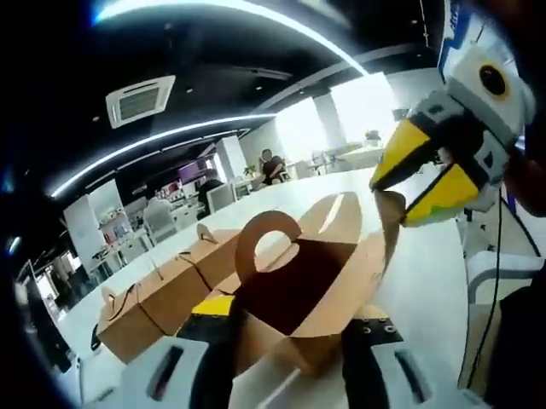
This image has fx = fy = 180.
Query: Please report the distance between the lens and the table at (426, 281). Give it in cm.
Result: 16cm.
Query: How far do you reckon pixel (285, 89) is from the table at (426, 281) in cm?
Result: 458cm.
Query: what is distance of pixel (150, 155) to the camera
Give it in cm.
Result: 354cm.
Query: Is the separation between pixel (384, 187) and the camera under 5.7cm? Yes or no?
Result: No.
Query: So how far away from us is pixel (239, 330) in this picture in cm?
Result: 9cm.
